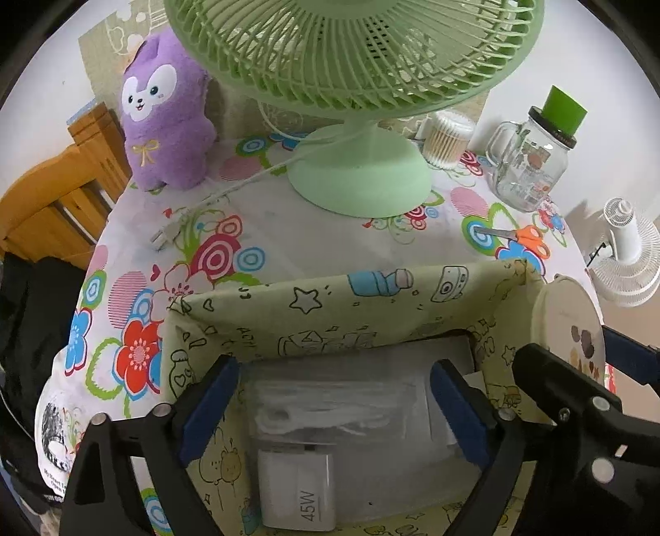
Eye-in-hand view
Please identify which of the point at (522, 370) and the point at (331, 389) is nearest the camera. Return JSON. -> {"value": "point at (522, 370)"}
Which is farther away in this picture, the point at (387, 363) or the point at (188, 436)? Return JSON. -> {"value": "point at (387, 363)"}
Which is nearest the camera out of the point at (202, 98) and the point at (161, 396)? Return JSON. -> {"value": "point at (161, 396)"}
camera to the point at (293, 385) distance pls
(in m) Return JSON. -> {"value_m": 0.165}
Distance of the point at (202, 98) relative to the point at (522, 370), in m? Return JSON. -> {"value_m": 0.357}
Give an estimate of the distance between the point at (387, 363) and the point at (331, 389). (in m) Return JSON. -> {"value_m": 0.044}
